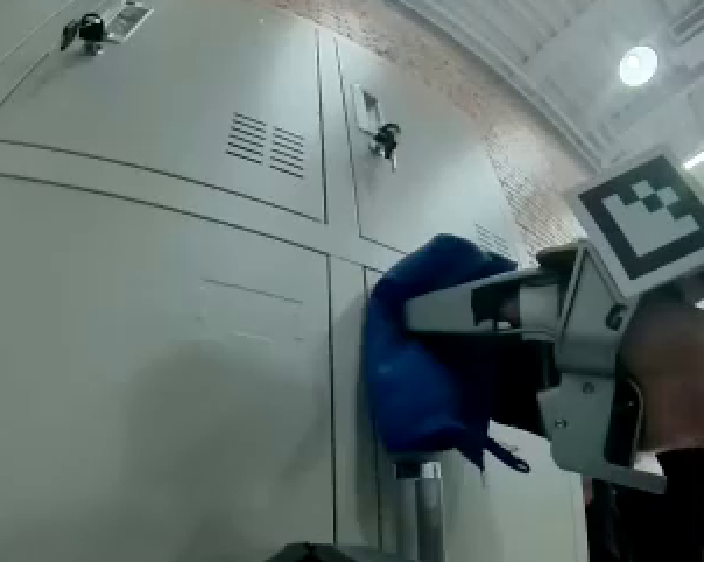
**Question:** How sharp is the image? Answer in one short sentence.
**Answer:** The image is somewhat soft and low in resolution, without crisp fine detail.

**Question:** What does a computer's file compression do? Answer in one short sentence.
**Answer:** It encodes data so that a file takes up less storage space.

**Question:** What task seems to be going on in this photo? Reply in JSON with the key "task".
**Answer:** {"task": "handling a soft blue item with a gripper in front of lockers"}

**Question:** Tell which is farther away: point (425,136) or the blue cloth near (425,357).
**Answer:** point (425,136)

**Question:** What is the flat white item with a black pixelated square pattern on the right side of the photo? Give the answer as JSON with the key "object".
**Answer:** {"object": "fiducial marker"}

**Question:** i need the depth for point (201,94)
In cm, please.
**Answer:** 29.5

